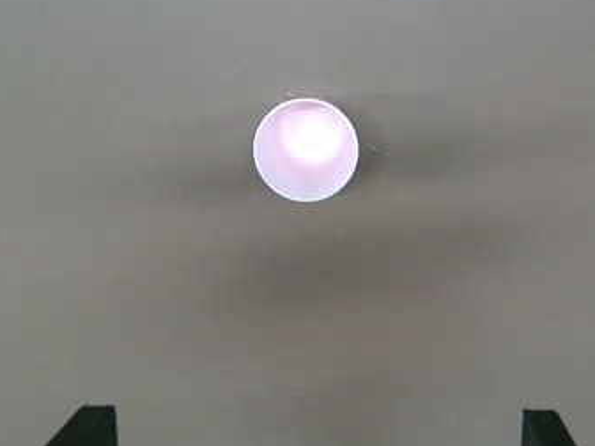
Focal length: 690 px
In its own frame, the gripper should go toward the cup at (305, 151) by 1.5 inches to the left and 1.6 inches up.
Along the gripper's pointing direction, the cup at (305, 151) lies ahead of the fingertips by 14.9 inches.
